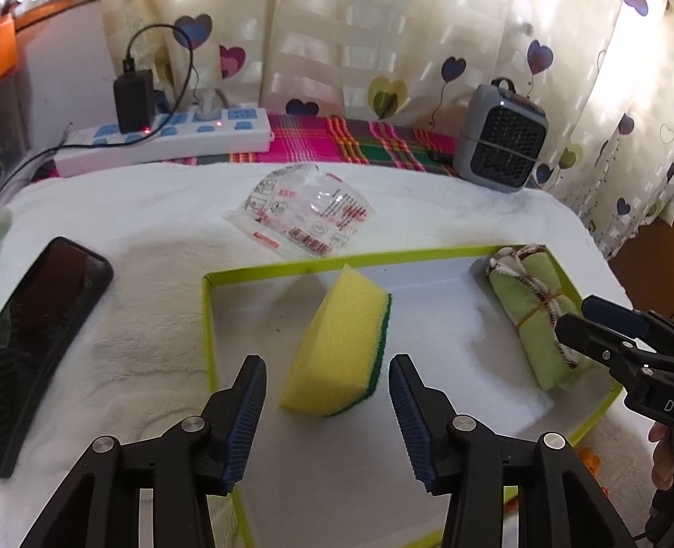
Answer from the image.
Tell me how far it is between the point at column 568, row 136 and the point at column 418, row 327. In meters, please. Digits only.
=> 0.506
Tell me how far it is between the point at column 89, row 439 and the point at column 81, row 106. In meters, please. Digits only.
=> 0.415
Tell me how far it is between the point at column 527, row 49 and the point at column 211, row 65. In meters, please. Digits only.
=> 0.467
